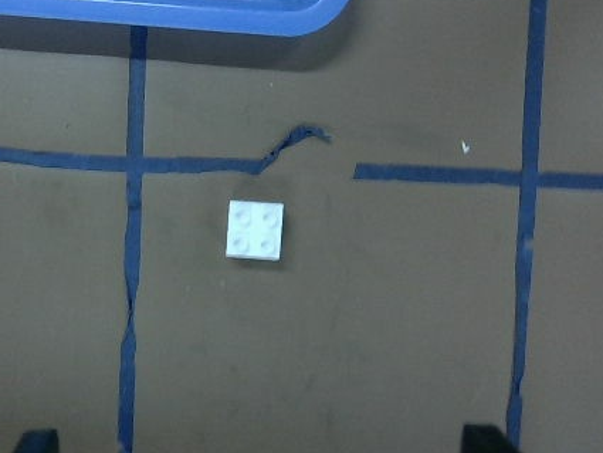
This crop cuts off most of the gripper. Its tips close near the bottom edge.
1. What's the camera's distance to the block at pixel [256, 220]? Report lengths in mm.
384
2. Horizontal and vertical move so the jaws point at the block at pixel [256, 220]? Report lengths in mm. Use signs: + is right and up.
(+16, +24)
